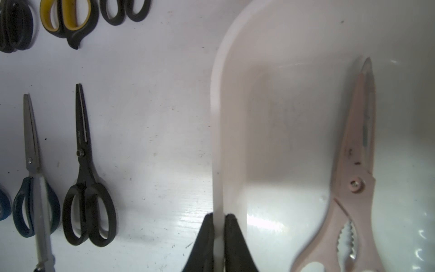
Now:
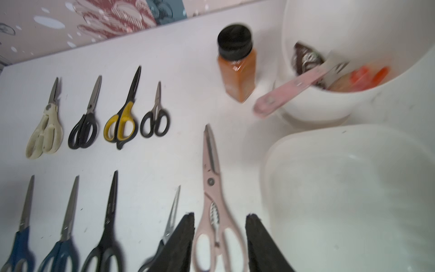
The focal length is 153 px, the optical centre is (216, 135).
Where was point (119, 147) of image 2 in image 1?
[74, 45]
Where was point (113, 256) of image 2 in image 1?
[98, 196]
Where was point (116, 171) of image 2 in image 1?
[79, 85]
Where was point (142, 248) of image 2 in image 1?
[135, 187]
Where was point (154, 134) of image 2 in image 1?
[127, 16]
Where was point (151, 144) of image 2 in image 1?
[124, 34]
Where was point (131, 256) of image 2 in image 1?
[123, 196]
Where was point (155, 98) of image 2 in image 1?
out of view
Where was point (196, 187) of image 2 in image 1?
[205, 103]
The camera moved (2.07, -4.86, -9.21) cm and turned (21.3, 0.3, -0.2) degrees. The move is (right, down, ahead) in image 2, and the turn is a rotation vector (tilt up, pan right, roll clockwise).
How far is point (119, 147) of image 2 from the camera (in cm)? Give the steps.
Match in image 1: (74, 45)
Lens distortion: small, but non-square pixels can throw off triangulation
Depth by eye: about 28.5 cm
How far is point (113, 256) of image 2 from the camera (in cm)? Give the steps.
Match in image 1: (98, 196)
Lens distortion: small, but non-square pixels can throw off triangulation
Depth by eye: about 23.1 cm
